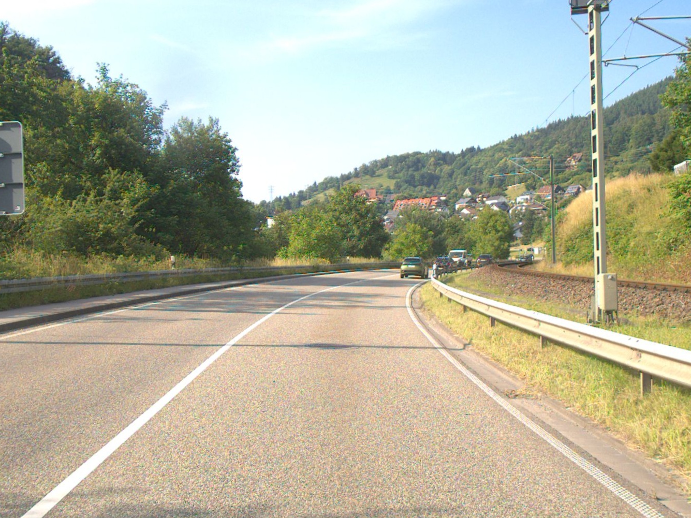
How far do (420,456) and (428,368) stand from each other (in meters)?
5.44

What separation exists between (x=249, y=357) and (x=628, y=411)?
643cm

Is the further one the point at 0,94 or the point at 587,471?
the point at 0,94

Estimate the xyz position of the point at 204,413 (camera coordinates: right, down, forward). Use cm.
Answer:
(-142, 147, 836)

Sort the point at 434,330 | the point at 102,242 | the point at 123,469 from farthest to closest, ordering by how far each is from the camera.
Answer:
the point at 102,242
the point at 434,330
the point at 123,469

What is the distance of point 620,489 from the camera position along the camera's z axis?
582 centimetres

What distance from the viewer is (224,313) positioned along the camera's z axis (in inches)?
860

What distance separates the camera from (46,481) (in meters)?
5.60

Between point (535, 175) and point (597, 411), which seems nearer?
point (597, 411)

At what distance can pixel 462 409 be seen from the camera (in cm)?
898

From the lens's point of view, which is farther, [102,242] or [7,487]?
[102,242]

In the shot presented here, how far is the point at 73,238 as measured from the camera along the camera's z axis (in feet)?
121

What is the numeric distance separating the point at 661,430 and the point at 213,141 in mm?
44943

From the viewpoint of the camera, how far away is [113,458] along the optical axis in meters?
6.30

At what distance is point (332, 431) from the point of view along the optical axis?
24.9 ft

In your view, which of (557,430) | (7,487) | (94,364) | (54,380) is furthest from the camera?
(94,364)

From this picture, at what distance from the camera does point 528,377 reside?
1080 centimetres

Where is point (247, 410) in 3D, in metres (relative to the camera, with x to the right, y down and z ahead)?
(-1.01, 1.49, 8.60)

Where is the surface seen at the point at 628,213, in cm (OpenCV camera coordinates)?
(1849, -279, 5512)

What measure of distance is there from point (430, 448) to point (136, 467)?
7.90 ft

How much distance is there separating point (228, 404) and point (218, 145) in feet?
137

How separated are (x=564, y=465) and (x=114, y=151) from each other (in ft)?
127

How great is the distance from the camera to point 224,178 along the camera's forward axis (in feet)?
161
